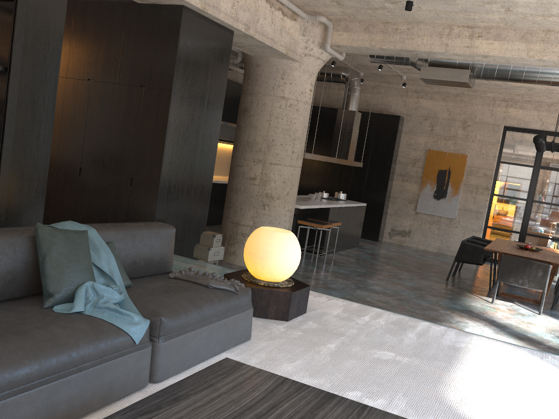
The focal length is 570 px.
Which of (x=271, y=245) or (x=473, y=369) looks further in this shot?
(x=271, y=245)

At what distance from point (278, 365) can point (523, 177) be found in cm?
1097

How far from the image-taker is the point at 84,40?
20.7 feet

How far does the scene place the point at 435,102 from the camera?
43.7ft

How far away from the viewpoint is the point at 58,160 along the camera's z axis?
6.51 m

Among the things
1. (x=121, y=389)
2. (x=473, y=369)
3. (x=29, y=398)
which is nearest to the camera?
(x=29, y=398)

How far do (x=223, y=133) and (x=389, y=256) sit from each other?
16.4 feet

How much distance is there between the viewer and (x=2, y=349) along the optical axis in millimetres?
2147

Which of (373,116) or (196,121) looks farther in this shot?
(373,116)

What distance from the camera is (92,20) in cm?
625

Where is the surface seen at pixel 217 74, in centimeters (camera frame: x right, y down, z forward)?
(-70, -153, 648)

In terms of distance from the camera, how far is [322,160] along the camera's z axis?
1003 centimetres

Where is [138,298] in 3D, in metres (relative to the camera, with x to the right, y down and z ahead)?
(-0.75, 0.47, 3.03)

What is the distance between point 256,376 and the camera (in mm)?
2392

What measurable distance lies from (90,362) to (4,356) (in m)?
0.40

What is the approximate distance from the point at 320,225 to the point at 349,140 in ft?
9.72

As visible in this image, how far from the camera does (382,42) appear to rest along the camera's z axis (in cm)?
765

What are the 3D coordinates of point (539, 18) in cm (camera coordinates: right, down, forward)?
(293, -215, 641)

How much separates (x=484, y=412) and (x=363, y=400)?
702mm

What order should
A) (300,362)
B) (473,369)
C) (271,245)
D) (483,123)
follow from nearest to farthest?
(300,362)
(473,369)
(271,245)
(483,123)

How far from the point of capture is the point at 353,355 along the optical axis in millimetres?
3790

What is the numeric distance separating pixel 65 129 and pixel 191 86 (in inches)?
61.7

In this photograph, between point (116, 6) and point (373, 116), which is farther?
point (373, 116)
